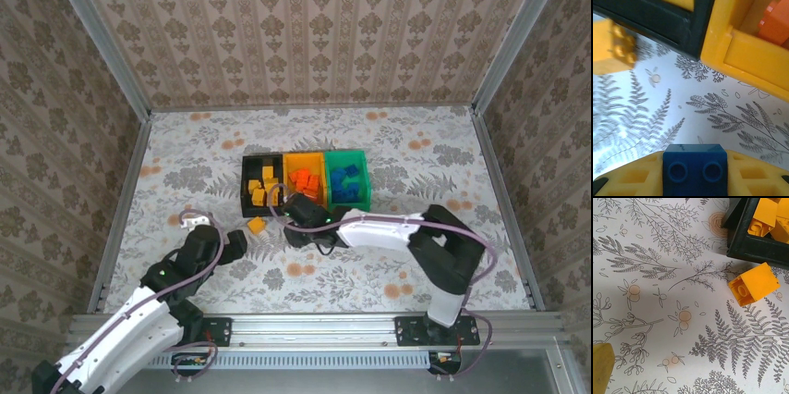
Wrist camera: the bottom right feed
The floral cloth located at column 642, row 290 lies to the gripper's left.
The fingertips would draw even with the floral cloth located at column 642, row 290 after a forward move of 0.091 metres.
